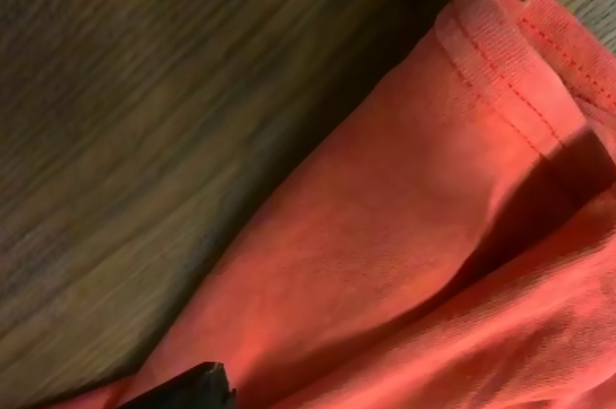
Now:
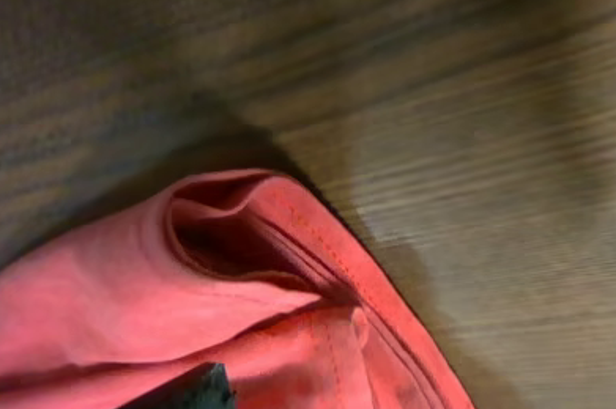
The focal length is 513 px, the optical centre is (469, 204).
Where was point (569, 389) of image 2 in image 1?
hidden
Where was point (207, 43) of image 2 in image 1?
[72, 174]
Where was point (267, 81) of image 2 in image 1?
[133, 184]
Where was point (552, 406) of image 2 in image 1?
hidden
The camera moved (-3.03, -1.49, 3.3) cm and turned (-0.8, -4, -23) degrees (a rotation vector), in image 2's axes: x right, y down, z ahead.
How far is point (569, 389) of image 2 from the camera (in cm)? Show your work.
In image 1: hidden, so can't triangulate
Depth ≈ 15.7 cm
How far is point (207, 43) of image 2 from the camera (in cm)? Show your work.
In image 1: (72, 174)
Lens distortion: small
With the camera's turn undone = (72, 174) rotated by (0.8, 4, 23) degrees = (166, 29)
Parallax in x = 166 - 207 = -41 px
Pixels from centre = 166 - 469 = -303 px
Depth = (focal length × move right - pixels from centre × move ahead) / parallax = (513 × (-3.03) - (-303) × 3.3) / (-41) = (-1554.39 - (-999.9)) / (-41) = -554.49 / (-41) = 13.5 cm
